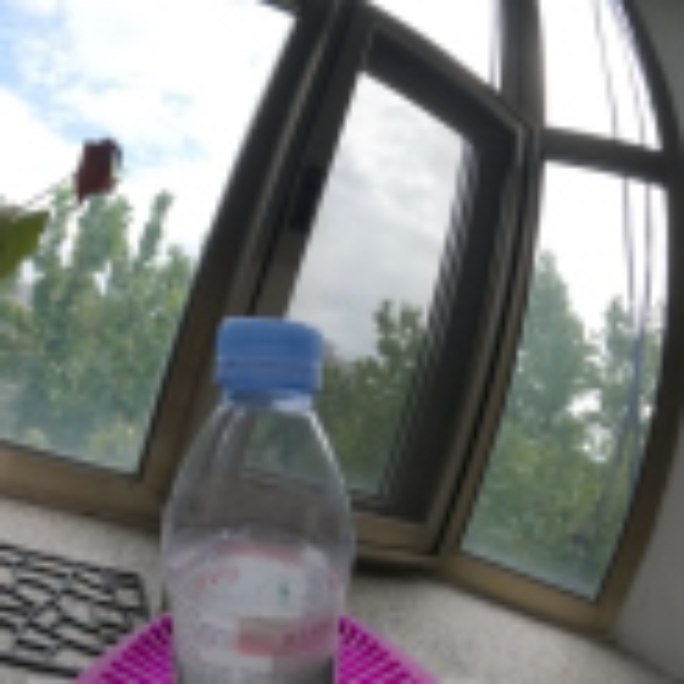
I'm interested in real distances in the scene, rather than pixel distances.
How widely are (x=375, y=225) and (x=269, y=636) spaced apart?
92.3cm

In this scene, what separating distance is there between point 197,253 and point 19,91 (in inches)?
17.93

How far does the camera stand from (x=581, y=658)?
0.646 metres

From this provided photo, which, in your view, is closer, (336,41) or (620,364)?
(336,41)

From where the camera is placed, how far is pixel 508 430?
42.70 inches

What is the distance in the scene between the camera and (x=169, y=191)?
2.522ft

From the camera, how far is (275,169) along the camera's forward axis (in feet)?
2.480

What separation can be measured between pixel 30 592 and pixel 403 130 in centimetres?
105.9

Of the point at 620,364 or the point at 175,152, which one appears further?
the point at 620,364

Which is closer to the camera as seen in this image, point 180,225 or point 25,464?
point 25,464

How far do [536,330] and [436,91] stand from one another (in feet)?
1.983

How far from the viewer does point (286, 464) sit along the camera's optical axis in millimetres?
103

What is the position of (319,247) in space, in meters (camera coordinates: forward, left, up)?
(0.894, 0.037, 0.177)

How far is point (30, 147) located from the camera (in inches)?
25.22

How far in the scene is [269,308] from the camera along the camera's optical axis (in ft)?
2.407

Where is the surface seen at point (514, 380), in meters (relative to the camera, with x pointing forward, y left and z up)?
(1.109, -0.414, -0.078)

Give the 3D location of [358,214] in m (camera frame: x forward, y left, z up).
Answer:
(0.940, -0.039, 0.253)

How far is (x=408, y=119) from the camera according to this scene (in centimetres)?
101.0

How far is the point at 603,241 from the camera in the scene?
107.0 cm

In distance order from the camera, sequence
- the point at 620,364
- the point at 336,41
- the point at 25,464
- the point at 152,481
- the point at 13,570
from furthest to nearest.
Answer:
the point at 620,364, the point at 336,41, the point at 152,481, the point at 25,464, the point at 13,570

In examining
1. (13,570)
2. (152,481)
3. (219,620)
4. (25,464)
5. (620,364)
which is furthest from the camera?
(620,364)

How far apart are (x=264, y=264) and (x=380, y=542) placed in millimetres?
549

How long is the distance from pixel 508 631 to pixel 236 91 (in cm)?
110.8
